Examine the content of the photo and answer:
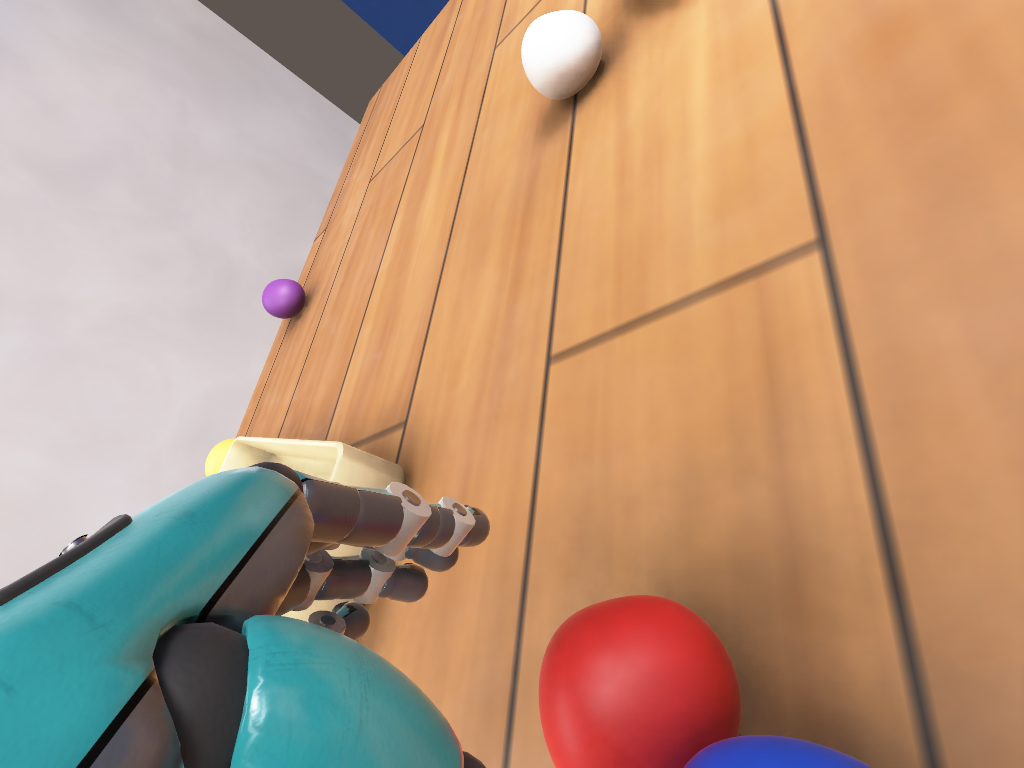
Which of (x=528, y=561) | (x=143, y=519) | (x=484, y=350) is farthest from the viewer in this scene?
(x=484, y=350)

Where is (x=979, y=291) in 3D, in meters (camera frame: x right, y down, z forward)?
(0.095, -0.019, 0.113)

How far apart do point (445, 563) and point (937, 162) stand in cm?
15.1

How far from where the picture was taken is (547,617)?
16.0cm

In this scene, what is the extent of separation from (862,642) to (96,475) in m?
1.83

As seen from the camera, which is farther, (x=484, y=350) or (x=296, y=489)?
(x=484, y=350)

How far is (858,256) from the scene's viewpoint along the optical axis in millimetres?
135

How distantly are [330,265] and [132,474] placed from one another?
1.37 metres

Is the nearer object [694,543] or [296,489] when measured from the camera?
[296,489]

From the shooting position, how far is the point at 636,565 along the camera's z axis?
0.477 ft

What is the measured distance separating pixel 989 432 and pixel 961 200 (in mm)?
55

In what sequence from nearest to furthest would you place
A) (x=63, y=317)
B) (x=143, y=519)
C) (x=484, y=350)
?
(x=143, y=519), (x=484, y=350), (x=63, y=317)

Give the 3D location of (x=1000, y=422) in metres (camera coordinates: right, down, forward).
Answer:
(0.089, 0.007, 0.101)

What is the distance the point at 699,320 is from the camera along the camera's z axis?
16.5 centimetres

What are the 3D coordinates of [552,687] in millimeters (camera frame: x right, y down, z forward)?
(8, 56, 102)

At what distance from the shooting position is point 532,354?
0.22 m

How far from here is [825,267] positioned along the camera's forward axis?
14.1 centimetres

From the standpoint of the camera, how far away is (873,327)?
0.411 feet

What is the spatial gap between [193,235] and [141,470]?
797 millimetres

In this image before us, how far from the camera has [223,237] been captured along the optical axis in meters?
1.92

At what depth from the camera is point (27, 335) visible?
57.82 inches

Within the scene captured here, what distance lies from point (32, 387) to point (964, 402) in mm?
1896
